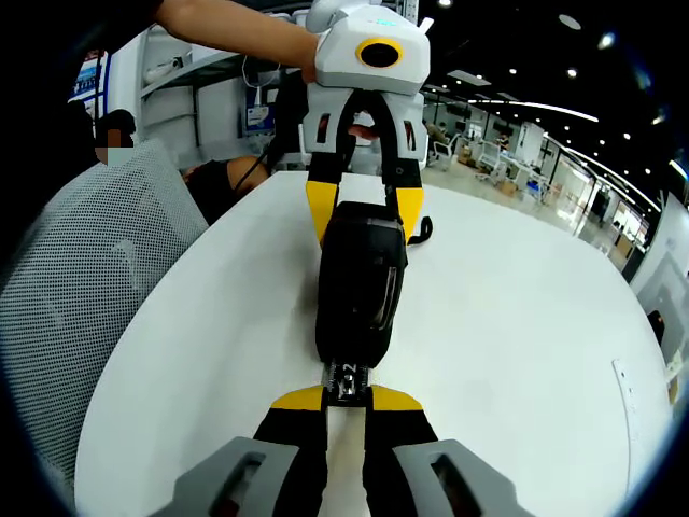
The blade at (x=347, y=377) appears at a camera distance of 12.7 centimeters.
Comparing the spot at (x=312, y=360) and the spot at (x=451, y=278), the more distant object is the spot at (x=451, y=278).
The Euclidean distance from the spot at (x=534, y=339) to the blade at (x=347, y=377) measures 19.2 centimeters.
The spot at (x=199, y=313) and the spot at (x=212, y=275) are 5.1 centimeters apart.
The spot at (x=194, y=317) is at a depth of 16.1 centimeters.
